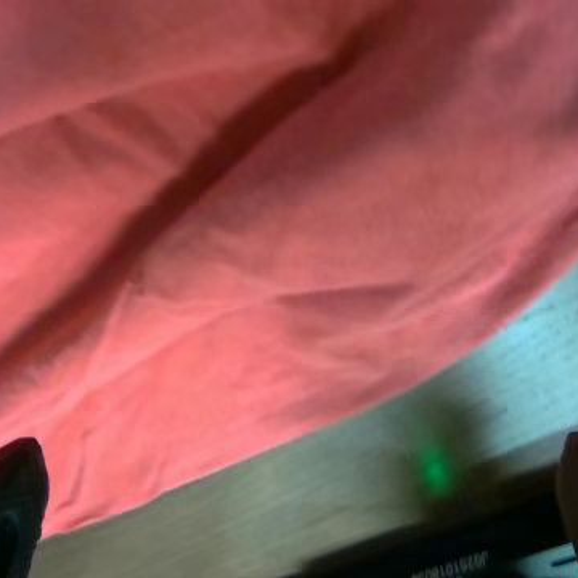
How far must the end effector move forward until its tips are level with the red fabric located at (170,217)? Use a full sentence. Along where the gripper points, the separation between its tips and the red fabric located at (170,217) is 9.6 centimeters.
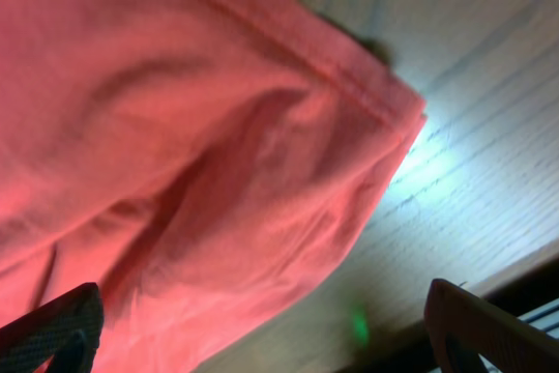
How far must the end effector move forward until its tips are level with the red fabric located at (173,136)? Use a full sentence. Along where the gripper points, the separation between its tips and the red fabric located at (173,136) is 9.9 centimeters.
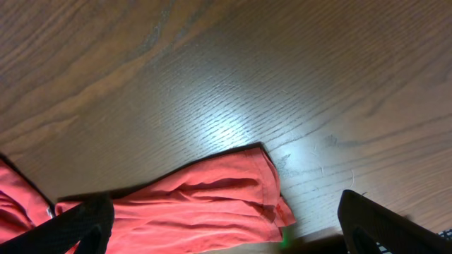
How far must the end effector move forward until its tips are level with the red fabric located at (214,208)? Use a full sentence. Along where the gripper points, the separation between its tips and the red fabric located at (214,208) is 17.7 centimeters.
